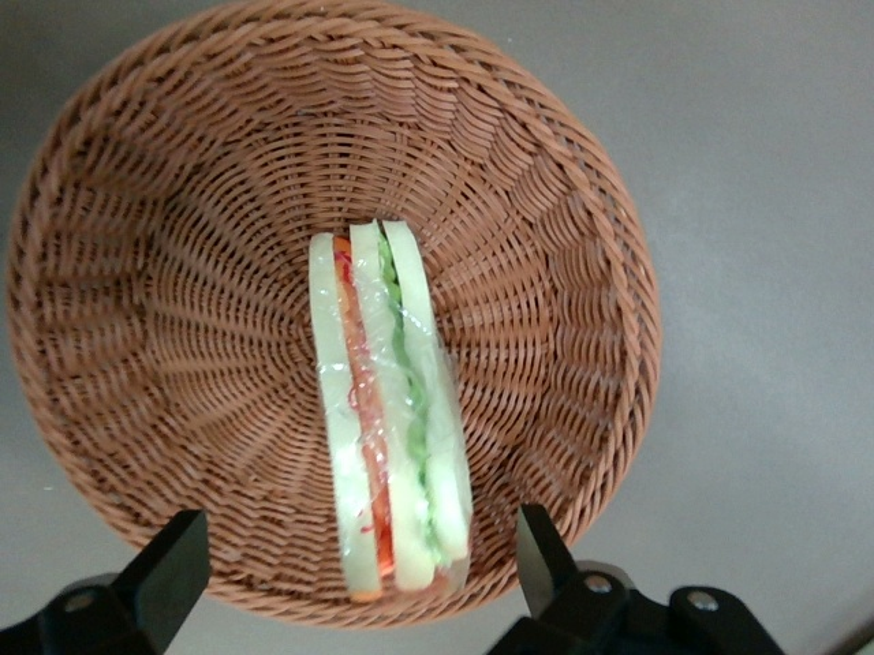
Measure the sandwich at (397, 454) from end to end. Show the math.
True size ~ 15.0 cm
Edge pixels: (369, 223), (414, 592)
Size in the image = sqrt((414 - 369)**2 + (592 - 223)**2) = 372 px
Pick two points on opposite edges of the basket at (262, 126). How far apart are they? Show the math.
True size ~ 28.5 cm
Edge pixels: (8, 313), (657, 313)
Size in the image = 657 - 8 = 649 px
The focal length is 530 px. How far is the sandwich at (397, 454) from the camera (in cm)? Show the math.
Depth = focal length * true size / size in the image = 530 * 15.0 / 372 = 21.4 cm
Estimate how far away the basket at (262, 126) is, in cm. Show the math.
Depth = focal length * true size / size in the image = 530 * 28.5 / 649 = 23.3 cm
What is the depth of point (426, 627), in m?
0.34
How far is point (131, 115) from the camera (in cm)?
22.0
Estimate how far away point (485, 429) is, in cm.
28.4
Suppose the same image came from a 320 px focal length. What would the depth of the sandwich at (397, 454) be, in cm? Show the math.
Depth = focal length * true size / size in the image = 320 * 15.0 / 372 = 12.9 cm
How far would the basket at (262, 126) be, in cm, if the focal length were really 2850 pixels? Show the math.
Depth = focal length * true size / size in the image = 2850 * 28.5 / 649 = 125.2 cm
